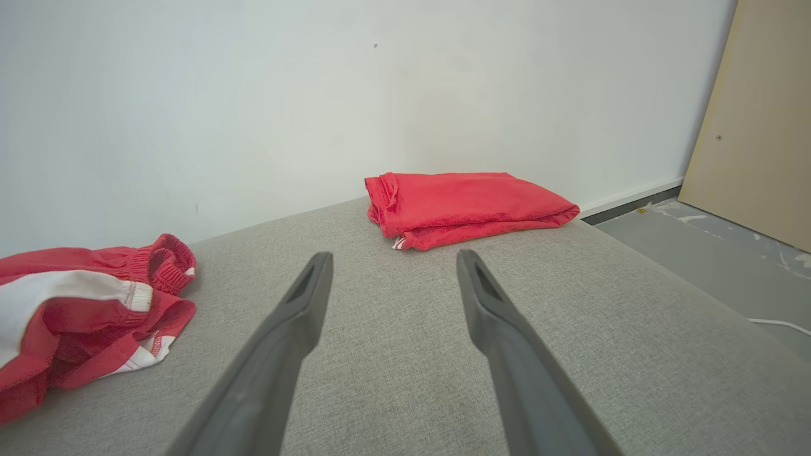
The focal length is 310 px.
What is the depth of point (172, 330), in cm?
25.6
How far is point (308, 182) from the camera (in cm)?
59.0
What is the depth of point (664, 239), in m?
0.787
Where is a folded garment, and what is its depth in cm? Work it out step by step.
Position in the image: (462, 204)
Edges: (367, 211), (580, 211)
Size in pixels = 580 - 367 = 213 px
Physical size ≈ 24.2 cm
Distance = focal length · physical size / size in pixels = 310 · 24.2 / 213 = 35.2 cm
